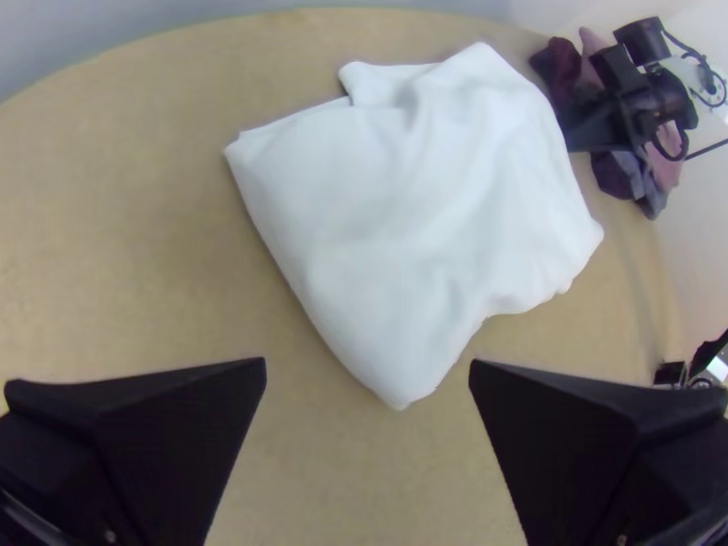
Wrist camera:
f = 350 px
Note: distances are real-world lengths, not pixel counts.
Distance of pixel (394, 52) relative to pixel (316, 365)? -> About 29.9 cm.
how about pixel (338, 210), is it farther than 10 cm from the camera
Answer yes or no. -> Yes.
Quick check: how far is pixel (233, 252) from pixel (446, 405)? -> About 18.1 cm.
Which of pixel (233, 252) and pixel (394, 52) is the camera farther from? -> Pixel (394, 52).
